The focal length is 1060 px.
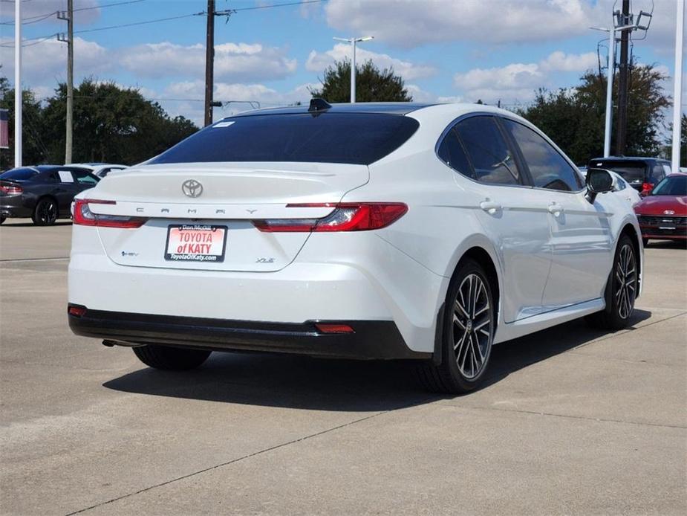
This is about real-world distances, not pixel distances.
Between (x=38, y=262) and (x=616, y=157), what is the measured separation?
1508 centimetres

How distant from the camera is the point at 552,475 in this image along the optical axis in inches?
171

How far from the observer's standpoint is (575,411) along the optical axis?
219 inches

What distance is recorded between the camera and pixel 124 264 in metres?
5.48

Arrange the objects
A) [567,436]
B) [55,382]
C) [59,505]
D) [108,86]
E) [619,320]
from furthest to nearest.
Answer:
[108,86], [619,320], [55,382], [567,436], [59,505]

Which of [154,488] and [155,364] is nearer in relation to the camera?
[154,488]

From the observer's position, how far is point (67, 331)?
26.7 ft

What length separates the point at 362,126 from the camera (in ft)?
19.7

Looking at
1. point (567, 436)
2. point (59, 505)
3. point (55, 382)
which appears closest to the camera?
point (59, 505)

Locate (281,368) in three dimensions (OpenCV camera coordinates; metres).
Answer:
(-0.40, 0.70, 6.74)

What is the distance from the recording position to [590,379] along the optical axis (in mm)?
6449

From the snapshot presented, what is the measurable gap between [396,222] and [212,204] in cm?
92

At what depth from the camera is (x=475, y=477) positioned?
4.30 meters

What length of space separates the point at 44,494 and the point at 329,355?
160 centimetres

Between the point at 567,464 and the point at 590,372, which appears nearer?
the point at 567,464

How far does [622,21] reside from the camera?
4475 cm

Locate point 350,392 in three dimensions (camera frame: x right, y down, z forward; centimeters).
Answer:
(4, 76, 601)

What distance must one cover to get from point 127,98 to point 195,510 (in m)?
76.6

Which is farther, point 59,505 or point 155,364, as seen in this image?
point 155,364

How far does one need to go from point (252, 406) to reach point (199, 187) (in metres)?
1.20

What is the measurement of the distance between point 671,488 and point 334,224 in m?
1.91

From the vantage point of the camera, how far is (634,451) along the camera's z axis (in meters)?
4.75

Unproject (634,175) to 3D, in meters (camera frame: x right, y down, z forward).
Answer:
(6.67, -1.88, 24.33)
